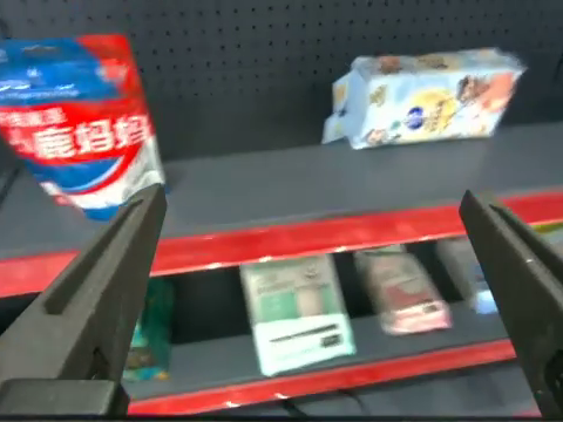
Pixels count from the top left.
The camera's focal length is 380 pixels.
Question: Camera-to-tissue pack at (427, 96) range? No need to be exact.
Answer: Depth: 48 cm.

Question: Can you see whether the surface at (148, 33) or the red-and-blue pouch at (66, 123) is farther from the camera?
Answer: The surface at (148, 33) sits farther back.

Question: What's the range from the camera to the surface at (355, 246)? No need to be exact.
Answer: 43 cm.

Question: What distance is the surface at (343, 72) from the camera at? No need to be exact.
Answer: It's roughly 65 cm from the lens.

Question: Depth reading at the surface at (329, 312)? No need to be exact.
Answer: Around 73 cm.

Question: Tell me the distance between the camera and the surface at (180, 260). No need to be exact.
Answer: About 41 cm.

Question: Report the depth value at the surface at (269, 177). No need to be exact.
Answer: 48 cm, roughly.

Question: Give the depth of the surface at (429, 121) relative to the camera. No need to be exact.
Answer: I'd say 50 cm.

